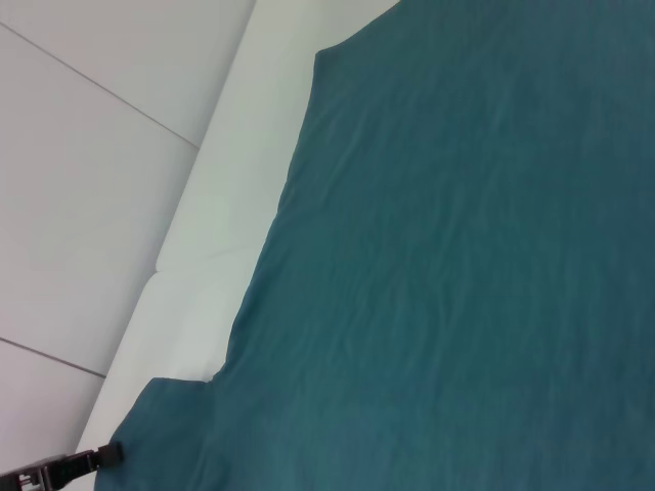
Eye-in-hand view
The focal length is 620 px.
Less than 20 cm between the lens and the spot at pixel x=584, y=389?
no
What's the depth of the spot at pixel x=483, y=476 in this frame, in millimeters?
approx. 343 mm
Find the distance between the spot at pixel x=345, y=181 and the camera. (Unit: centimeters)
approx. 61.1 cm
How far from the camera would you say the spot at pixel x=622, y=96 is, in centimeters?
approx. 39.7 cm
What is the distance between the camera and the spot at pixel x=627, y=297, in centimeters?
approx. 32.8 cm
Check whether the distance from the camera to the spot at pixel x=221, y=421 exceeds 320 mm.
yes
